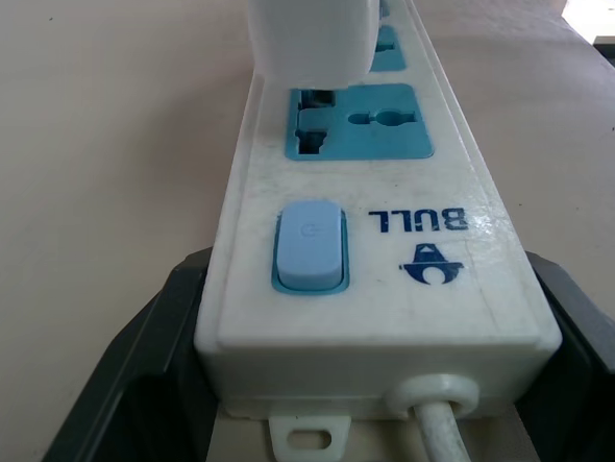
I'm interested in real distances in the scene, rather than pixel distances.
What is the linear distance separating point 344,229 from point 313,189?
1.3 cm

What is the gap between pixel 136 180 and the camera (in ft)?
0.44

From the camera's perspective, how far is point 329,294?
0.07 m

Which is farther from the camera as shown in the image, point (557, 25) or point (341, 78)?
point (557, 25)

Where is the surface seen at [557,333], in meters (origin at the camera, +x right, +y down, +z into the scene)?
(0.039, 0.016, 0.063)

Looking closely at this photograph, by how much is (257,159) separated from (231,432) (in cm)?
5.8

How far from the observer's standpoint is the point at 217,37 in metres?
0.21

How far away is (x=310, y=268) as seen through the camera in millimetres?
69

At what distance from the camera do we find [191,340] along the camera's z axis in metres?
0.07

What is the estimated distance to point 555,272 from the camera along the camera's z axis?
7.6cm

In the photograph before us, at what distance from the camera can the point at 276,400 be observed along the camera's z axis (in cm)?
7.6

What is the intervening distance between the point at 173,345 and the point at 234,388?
0.02m

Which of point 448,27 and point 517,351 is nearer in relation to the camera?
point 517,351

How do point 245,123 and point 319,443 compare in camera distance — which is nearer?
point 319,443

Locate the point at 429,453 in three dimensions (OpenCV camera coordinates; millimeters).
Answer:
(20, 37, 68)

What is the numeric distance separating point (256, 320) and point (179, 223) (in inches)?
2.56

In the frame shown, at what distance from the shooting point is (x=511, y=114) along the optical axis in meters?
0.16

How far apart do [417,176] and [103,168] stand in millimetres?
107

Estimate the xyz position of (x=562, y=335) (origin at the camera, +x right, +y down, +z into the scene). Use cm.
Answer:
(4.0, 1.7, 6.4)

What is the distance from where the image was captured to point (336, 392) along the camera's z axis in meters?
0.07

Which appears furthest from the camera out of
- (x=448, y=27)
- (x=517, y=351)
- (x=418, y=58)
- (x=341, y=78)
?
(x=448, y=27)

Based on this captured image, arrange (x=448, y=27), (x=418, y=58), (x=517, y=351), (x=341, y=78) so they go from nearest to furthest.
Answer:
(x=517, y=351), (x=341, y=78), (x=418, y=58), (x=448, y=27)
